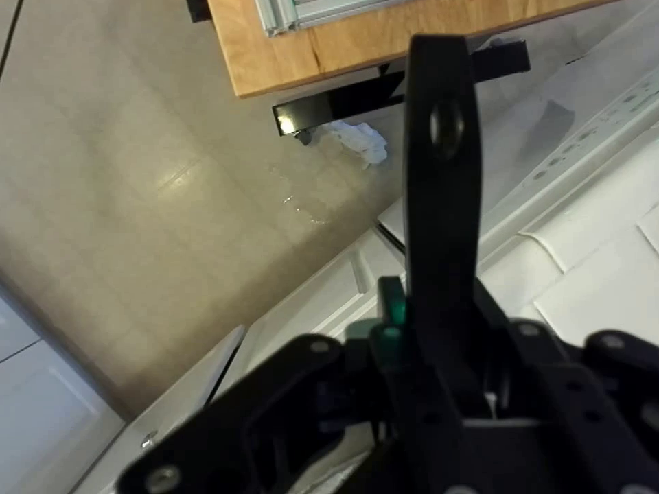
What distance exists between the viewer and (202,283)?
1.398 m

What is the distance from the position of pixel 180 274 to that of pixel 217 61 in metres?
0.576

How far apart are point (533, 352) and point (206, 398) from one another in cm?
85.9

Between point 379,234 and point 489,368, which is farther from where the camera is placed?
point 379,234

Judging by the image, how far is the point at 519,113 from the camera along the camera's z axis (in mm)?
1231

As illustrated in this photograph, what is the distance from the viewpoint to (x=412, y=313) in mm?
141

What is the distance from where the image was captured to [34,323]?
4.406ft

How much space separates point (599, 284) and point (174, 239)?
3.799ft

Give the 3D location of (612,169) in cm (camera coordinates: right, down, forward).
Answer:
(24.9, -6.9, 43.8)

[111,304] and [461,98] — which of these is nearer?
[461,98]

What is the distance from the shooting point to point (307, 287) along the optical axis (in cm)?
121.5

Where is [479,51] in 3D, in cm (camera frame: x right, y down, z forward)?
(35.1, -45.7, 117.3)

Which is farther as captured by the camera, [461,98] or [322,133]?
[322,133]

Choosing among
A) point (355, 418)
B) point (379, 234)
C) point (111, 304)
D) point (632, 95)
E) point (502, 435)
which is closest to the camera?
point (502, 435)

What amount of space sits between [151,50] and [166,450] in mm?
1418

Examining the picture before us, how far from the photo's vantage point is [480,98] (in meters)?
1.311

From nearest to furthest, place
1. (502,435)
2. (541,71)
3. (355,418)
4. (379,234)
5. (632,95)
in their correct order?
(502,435), (355,418), (632,95), (379,234), (541,71)

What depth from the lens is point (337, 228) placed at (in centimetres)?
137.6

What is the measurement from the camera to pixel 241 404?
10.0cm

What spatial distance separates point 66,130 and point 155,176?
259mm

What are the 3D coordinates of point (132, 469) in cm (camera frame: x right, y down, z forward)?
(-3.3, 3.7, 8.5)

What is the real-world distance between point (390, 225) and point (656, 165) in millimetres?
662

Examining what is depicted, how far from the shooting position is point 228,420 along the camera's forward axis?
9.6cm
